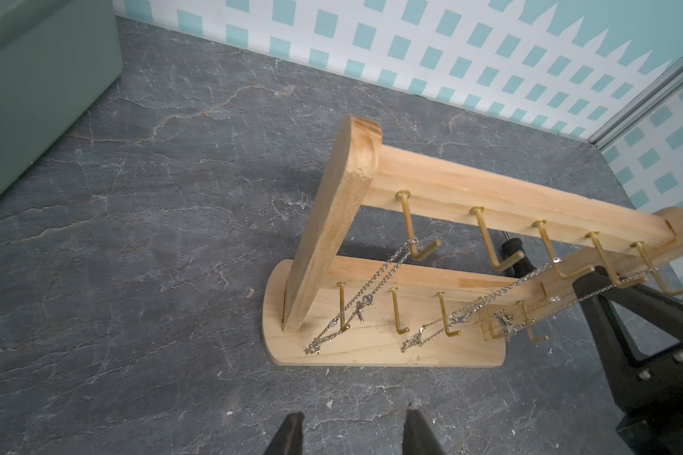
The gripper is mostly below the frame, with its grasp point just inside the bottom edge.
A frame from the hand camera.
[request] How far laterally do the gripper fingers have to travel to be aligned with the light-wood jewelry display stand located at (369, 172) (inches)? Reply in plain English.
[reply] Seen from the wrist camera, the light-wood jewelry display stand is offset from the fingertips by 0.3 inches to the right.
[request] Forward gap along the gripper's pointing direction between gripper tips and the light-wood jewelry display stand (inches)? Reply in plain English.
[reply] Ignoring sideways offset, the light-wood jewelry display stand is ahead of the fingertips along the approach axis by 2.2 inches.
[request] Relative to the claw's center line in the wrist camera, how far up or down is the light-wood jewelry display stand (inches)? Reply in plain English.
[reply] In the wrist camera image, the vertical offset of the light-wood jewelry display stand from the gripper's pointing line is 2.5 inches up.
